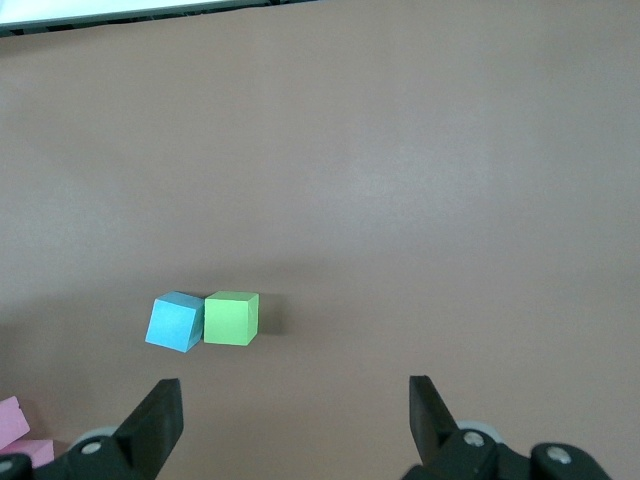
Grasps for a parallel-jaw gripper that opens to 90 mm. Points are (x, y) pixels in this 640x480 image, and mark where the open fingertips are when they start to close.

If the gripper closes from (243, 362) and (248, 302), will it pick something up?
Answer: No

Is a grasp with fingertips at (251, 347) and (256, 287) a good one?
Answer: Yes

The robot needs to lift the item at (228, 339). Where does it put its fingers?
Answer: [[229, 346], [236, 285]]

